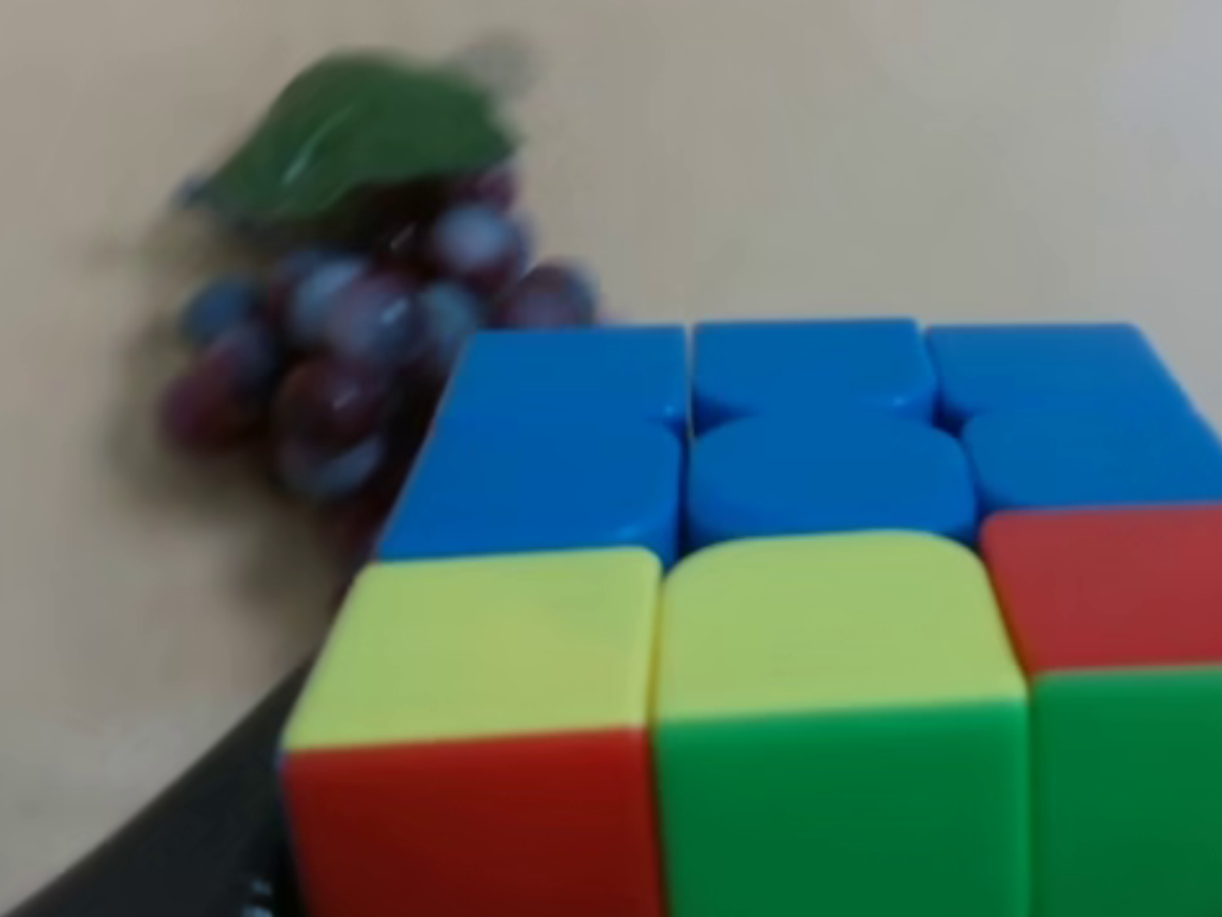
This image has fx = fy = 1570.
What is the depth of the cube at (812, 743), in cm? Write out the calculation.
True span ≈ 1.7 cm
Edge pixels: (656, 743), (1026, 743)
Apparent span = 1026 - 656 = 370 px
Distance from the camera = focal length × true span / apparent span = 1570 × 1.7 / 370 = 7.2 cm
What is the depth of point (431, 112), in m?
0.343
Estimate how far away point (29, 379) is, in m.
0.335
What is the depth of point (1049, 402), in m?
0.105
